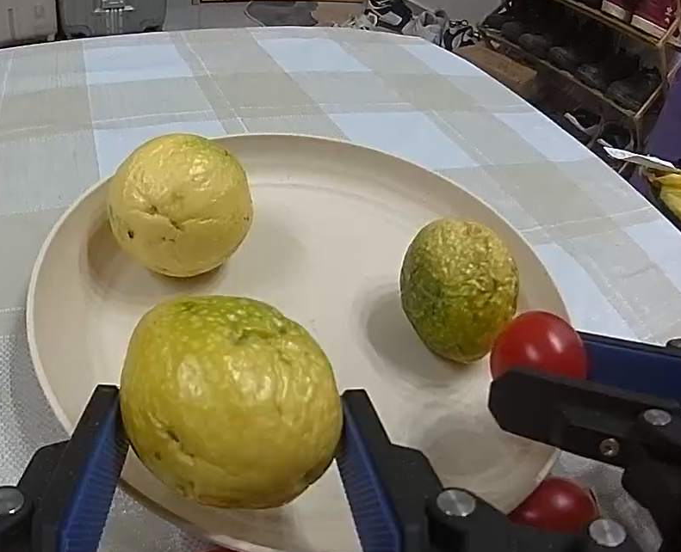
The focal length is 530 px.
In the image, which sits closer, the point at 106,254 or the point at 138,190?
the point at 138,190

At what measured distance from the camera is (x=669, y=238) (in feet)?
1.060

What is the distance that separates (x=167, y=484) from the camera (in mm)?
98

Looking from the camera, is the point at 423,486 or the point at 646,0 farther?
the point at 646,0

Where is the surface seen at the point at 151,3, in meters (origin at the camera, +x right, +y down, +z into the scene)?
(-0.550, -0.853, 1.408)

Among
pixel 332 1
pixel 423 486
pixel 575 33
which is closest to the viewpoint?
pixel 423 486

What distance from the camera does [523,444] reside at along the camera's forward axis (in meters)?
0.164

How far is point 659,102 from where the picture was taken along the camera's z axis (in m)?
1.260

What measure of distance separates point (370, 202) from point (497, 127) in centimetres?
18.4

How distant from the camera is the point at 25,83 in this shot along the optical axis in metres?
0.308

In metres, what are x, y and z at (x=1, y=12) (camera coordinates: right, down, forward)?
(-0.967, -0.798, 1.189)

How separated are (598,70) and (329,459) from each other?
158.3 centimetres

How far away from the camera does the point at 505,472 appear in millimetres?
154

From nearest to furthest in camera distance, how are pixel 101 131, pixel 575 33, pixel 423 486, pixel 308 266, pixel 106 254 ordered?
pixel 423 486
pixel 106 254
pixel 308 266
pixel 101 131
pixel 575 33

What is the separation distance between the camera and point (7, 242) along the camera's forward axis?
7.72 inches

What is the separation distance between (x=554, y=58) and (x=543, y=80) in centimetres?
10.2

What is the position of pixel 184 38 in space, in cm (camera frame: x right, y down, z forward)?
(-12.7, -20.6, 40.8)

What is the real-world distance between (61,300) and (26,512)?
108mm

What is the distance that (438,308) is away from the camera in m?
0.179

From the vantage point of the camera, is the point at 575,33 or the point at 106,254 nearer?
the point at 106,254

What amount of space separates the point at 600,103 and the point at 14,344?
5.177 feet

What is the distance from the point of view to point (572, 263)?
270mm

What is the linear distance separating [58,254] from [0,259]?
0.048 m
